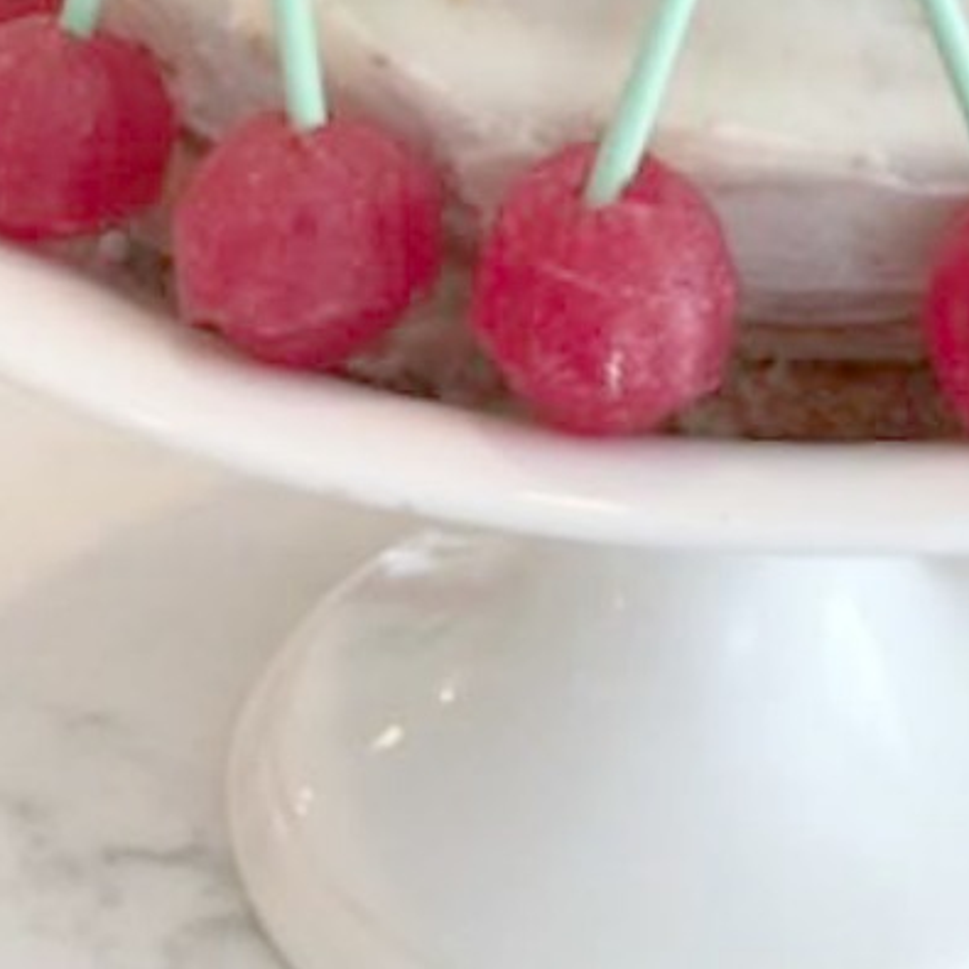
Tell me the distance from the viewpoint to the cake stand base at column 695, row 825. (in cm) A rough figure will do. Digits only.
58
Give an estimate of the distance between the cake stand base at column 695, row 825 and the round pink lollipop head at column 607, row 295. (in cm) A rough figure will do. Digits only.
11
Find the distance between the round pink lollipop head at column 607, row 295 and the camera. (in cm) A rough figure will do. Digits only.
49
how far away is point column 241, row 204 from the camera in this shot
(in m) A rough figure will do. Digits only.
0.51
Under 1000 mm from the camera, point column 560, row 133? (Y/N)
Y.
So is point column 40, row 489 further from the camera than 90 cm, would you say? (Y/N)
N.
